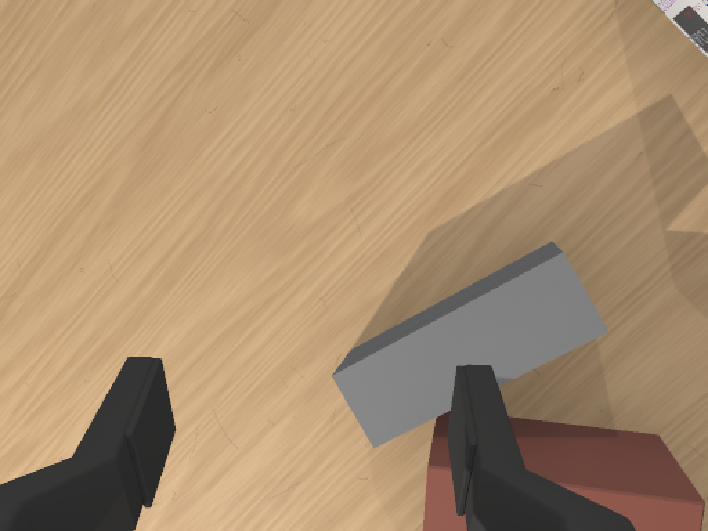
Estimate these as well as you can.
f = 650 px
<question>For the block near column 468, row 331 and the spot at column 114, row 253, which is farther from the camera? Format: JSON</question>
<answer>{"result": "spot at column 114, row 253"}</answer>
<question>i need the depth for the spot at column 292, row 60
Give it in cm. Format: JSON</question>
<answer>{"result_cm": 29.3}</answer>
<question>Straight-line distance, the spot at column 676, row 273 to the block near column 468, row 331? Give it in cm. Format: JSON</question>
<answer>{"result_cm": 9.7}</answer>
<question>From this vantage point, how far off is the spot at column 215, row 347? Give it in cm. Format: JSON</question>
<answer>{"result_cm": 31.9}</answer>
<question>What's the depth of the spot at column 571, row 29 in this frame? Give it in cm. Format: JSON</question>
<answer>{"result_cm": 27.0}</answer>
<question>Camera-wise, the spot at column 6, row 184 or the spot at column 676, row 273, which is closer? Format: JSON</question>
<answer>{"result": "spot at column 676, row 273"}</answer>
